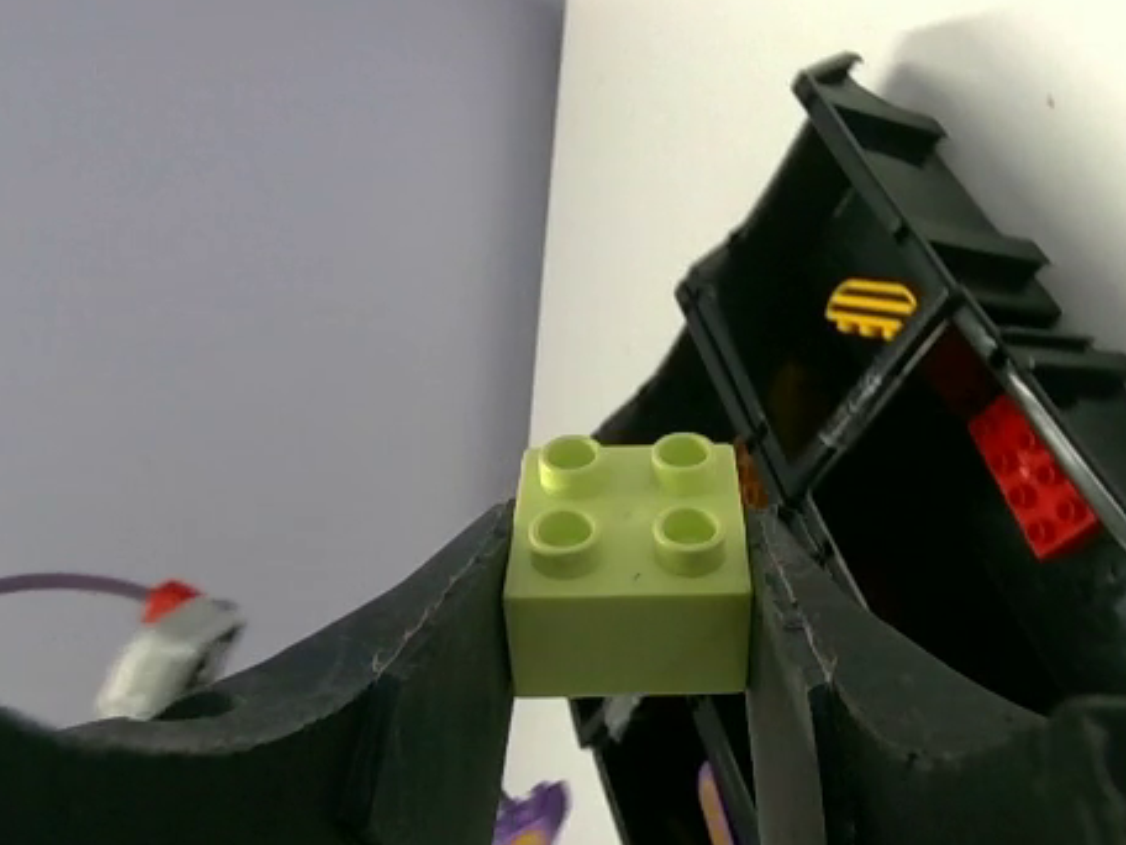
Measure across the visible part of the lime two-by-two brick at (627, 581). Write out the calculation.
True size ≈ 3.6 cm
Endpoints: (625, 447), (630, 694)
Apparent size = √((630 - 625)² + (694 - 447)²) = 247 px
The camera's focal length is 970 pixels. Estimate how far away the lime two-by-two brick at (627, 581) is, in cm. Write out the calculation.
Depth = focal length · true size / apparent size = 970 · 3.6 / 247 = 14.1 cm
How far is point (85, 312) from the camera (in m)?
0.692
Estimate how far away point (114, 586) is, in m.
0.724
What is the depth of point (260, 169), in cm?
73.9
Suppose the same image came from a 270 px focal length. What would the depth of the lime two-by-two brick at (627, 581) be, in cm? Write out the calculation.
Depth = focal length · true size / apparent size = 270 · 3.6 / 247 = 3.9 cm
